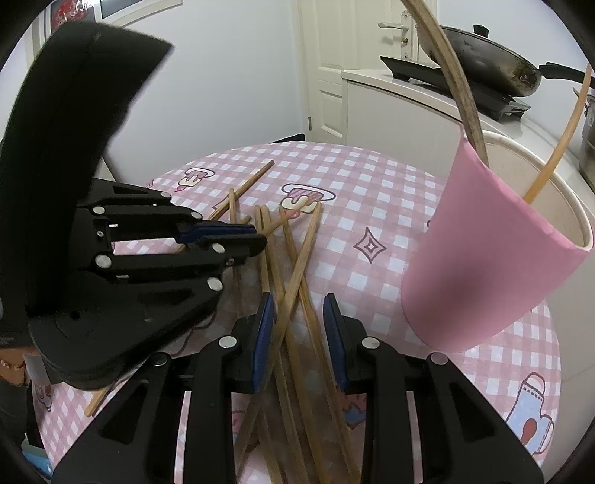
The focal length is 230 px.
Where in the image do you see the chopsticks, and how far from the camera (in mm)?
(294, 261), 164 mm

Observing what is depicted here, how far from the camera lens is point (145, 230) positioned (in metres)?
0.112

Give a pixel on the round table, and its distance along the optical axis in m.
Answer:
[372,179], 0.224 m

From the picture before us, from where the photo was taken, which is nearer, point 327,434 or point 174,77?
point 327,434

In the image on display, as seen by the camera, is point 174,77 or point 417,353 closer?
point 417,353

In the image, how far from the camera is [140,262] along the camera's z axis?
0.247 feet

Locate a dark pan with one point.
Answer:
[491,63]

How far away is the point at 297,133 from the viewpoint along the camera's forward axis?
1597 millimetres

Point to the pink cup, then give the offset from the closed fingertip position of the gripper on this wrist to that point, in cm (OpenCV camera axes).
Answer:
(480, 261), offset (6.7, -3.0, -6.4)

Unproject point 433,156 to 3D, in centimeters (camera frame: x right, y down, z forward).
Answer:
(22.9, -14.5, 31.6)

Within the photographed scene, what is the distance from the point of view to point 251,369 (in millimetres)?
65

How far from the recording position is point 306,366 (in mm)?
119

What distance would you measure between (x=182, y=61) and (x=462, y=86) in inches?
57.60

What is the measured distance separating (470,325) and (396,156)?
1.269 ft

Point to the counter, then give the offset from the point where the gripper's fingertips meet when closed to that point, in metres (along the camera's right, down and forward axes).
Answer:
[391,97], offset (0.169, -0.298, 0.200)

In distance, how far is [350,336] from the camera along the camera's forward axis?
0.281 ft

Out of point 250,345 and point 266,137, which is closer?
point 250,345

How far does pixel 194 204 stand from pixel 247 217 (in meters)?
0.072

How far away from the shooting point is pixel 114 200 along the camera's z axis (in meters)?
0.096

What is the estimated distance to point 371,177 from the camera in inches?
8.89

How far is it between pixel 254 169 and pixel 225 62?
129.5cm

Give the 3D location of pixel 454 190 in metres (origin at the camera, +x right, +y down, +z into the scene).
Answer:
(0.063, -0.021, 0.075)
